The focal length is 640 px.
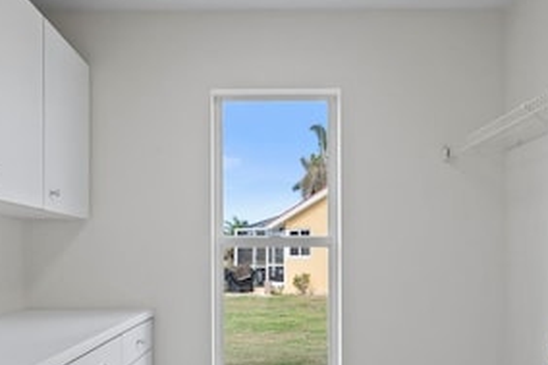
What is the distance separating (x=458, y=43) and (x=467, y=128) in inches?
16.7

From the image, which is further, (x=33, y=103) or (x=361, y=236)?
(x=361, y=236)

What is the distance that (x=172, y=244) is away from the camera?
3154mm

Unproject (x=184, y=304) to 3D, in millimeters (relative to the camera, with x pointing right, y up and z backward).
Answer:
(-447, -610, -3122)

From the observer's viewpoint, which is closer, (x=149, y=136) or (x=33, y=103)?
(x=33, y=103)

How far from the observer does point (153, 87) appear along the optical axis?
10.6 feet

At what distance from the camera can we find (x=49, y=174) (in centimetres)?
253

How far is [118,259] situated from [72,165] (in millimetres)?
546

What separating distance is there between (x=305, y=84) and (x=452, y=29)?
776 millimetres

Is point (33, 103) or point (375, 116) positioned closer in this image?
point (33, 103)

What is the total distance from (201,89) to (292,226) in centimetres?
83

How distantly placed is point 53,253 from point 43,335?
1146 mm

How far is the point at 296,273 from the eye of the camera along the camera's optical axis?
3.30 metres

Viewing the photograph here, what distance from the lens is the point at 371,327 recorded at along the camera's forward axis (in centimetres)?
314

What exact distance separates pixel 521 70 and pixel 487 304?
3.69 feet

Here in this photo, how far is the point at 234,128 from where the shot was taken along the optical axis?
3.33 meters

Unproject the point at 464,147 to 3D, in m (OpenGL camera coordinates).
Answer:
(0.90, 0.15, -3.07)

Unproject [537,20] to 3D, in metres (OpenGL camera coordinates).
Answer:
(1.15, 0.69, -2.91)

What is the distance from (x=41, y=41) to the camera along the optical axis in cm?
250

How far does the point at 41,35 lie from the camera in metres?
2.49

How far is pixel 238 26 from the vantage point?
328 cm
